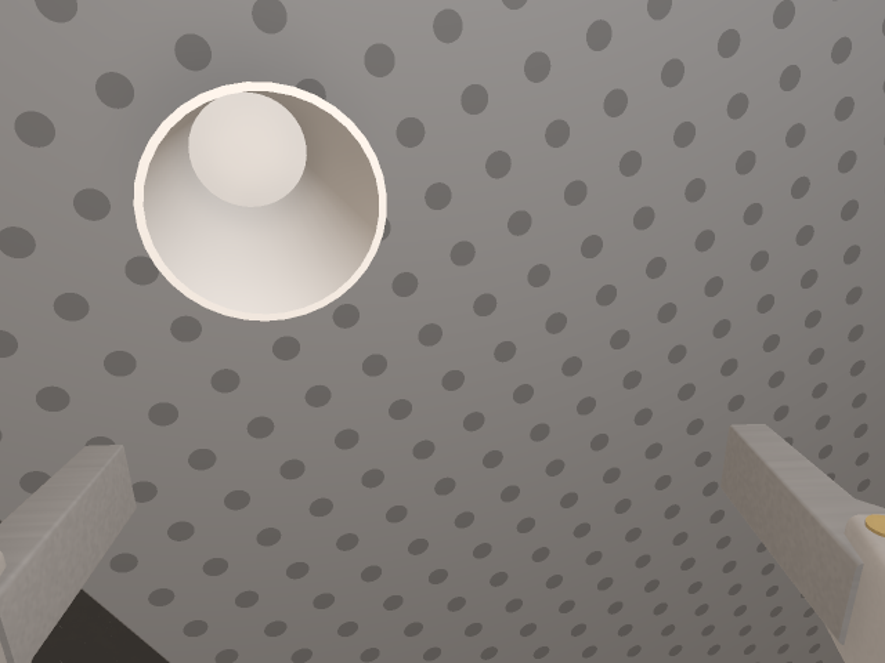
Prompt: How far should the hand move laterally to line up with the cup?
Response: Left by 8.4 centimetres.

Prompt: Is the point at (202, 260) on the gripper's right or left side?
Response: Left.

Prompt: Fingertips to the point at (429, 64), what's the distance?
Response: 27.4 centimetres.

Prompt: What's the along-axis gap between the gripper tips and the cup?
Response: 24.2 centimetres.

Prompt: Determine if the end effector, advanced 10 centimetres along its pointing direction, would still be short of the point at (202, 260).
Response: Yes.

